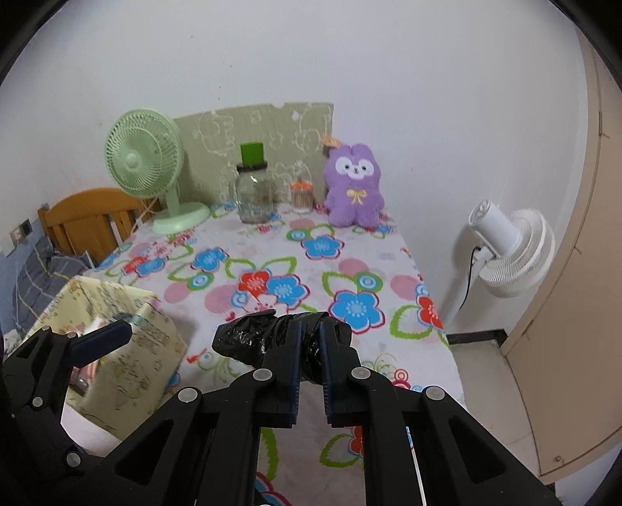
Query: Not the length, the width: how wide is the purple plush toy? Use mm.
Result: About 123 mm
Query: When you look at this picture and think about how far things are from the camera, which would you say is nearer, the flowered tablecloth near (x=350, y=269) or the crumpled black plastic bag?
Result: The crumpled black plastic bag
